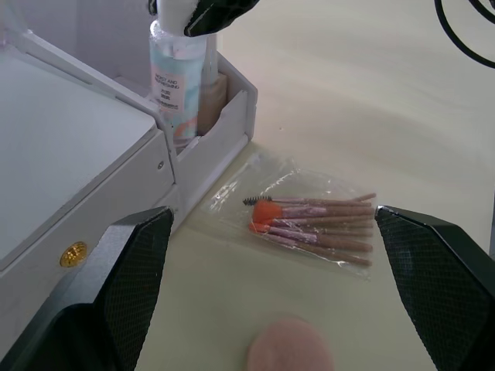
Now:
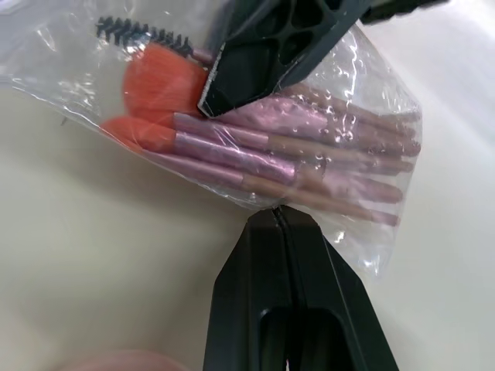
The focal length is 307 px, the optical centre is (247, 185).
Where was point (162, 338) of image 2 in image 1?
[293, 315]
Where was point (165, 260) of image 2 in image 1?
[285, 285]
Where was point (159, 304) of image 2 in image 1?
[288, 303]
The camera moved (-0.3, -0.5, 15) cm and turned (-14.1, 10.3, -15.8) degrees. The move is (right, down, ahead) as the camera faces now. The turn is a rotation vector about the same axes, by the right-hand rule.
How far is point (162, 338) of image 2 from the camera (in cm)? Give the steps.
Match in image 1: (293, 315)
Lens distortion: small
With the camera's turn undone = (293, 315) rotated by (14.1, -10.3, 15.8) degrees = (212, 233)
Shift in y = 233 - 338 = -105 px
Pixels from centre = 233 - 185 = 48 px
Depth = (focal length * move down - pixels from centre * move ahead) / shift = (307 * (-0.5) - 48 * 15) / (-105) = (-153.5 - 720) / (-105) = -873.5 / (-105) = 8.3 cm
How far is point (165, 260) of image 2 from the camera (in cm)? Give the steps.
Match in image 1: (285, 285)
Lens distortion: small
With the camera's turn undone = (285, 285) rotated by (14.1, -10.3, 15.8) degrees = (212, 206)
Shift in y = 206 - 260 = -54 px
Pixels from centre = 206 - 185 = 21 px
Depth = (focal length * move down - pixels from centre * move ahead) / shift = (307 * (-0.5) - 21 * 15) / (-54) = (-153.5 - 315) / (-54) = -468.5 / (-54) = 8.7 cm
